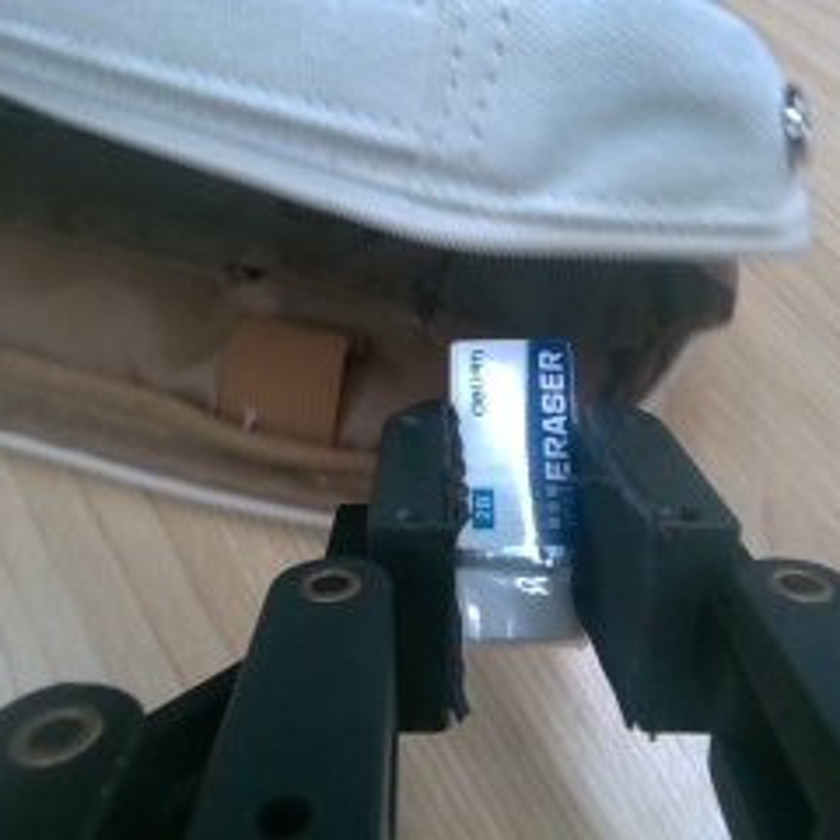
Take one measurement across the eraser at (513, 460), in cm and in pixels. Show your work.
Real size ~ 3.5 cm
Edge pixels: (511, 340), (516, 637)
Apparent size = sqrt((516 - 511)**2 + (637 - 340)**2) = 297 px
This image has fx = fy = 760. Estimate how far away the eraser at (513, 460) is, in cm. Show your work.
Depth = focal length * real size / apparent size = 760 * 3.5 / 297 = 9.0 cm
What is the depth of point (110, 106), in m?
0.11
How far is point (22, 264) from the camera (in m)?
0.17
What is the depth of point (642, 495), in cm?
7.5
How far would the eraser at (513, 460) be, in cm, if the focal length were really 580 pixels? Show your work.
Depth = focal length * real size / apparent size = 580 * 3.5 / 297 = 6.8 cm
